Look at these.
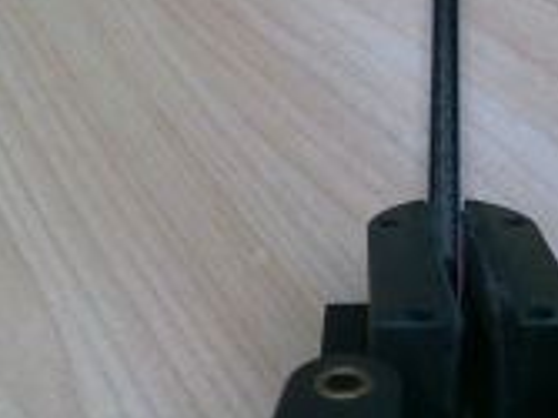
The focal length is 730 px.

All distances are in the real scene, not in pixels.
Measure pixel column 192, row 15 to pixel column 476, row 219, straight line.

7.8 cm.

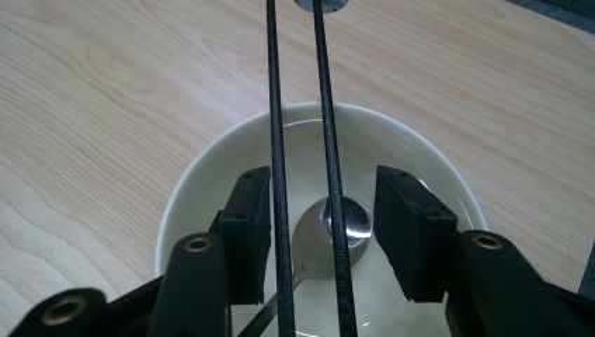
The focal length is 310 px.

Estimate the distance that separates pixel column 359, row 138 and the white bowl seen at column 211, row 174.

6.8 cm.

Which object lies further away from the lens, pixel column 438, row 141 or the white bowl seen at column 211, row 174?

Pixel column 438, row 141.

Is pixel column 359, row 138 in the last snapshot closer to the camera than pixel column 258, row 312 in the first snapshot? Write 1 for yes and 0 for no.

0

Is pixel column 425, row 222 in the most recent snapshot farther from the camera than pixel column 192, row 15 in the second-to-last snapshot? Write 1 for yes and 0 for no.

0

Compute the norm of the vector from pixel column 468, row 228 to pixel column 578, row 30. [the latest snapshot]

25.2 cm.

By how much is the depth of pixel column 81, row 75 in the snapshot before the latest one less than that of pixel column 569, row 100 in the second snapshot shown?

7.7 cm.

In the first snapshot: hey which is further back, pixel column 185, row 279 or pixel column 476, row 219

Pixel column 185, row 279.

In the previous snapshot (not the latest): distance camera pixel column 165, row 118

13.5 cm.

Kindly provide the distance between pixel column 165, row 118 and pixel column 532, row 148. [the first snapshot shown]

6.6 cm.

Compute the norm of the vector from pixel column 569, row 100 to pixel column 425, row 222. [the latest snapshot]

23.4 cm.

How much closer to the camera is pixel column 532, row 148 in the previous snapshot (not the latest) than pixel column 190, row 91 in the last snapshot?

10.4 cm.

